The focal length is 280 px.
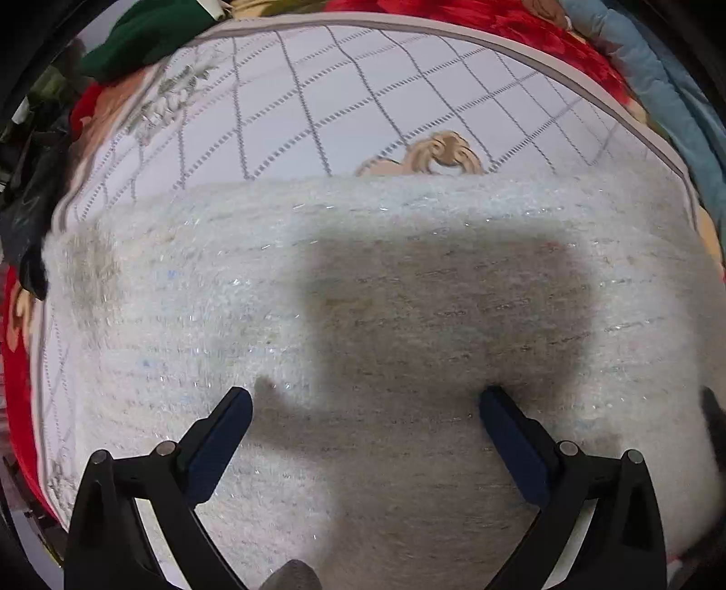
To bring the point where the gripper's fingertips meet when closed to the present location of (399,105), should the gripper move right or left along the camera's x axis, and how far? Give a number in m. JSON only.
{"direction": "right", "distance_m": 0.024}

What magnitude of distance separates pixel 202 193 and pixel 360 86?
0.435ft

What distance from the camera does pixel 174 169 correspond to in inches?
5.94

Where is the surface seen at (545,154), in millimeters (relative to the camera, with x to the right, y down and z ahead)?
(129, -110, 145)

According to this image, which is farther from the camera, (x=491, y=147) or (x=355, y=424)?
(x=491, y=147)

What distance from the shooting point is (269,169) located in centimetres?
14.4

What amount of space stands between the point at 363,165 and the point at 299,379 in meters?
0.121

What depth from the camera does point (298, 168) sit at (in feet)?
0.474

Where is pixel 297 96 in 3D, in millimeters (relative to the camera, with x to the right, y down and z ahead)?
(-48, -151, 151)

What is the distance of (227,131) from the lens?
0.152 m

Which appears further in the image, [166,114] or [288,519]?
[166,114]

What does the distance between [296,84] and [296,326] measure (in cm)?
17.8

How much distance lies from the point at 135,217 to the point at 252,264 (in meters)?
0.126

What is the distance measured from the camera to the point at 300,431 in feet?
0.392

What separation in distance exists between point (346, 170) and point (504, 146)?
0.108 meters

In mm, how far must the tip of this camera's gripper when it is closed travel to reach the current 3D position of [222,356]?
74

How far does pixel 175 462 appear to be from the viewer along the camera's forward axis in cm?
5.4

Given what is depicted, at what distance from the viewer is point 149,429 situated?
123 mm

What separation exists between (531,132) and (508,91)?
50 mm

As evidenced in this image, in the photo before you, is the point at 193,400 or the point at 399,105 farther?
the point at 399,105

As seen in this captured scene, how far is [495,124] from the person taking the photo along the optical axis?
5.86 inches

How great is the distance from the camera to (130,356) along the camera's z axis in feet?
0.417

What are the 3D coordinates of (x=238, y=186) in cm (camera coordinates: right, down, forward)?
(-7.5, -7.3, 14.2)

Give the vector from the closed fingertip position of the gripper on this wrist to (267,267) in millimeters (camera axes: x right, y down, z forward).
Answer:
(-49, -55, 2)

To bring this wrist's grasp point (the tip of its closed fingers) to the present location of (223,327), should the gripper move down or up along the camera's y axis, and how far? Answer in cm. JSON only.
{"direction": "up", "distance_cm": 2.5}
